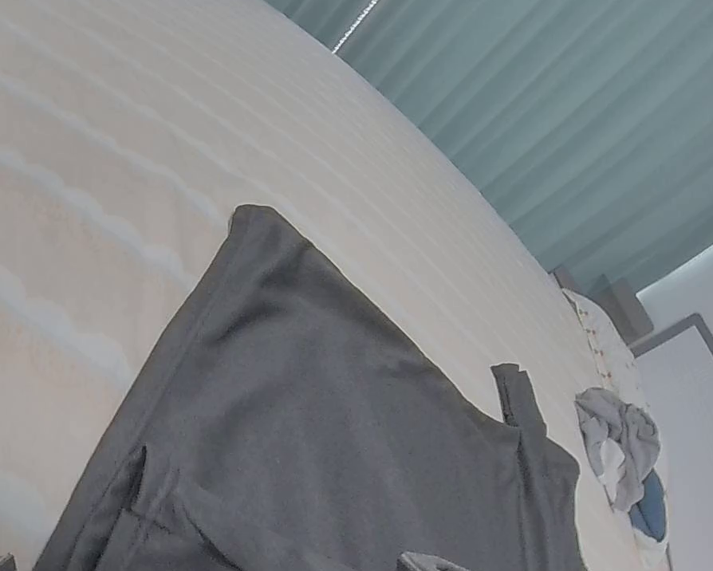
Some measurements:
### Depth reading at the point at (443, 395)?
I'd estimate 371 mm.

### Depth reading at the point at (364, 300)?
I'd estimate 346 mm.

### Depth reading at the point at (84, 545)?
I'd estimate 105 mm.

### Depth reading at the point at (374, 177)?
I'd estimate 625 mm.

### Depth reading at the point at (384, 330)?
I'd estimate 351 mm.

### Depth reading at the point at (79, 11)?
I'd estimate 358 mm.

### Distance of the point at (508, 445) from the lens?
Its depth is about 431 mm.

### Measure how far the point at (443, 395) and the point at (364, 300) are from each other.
I get 112 mm.

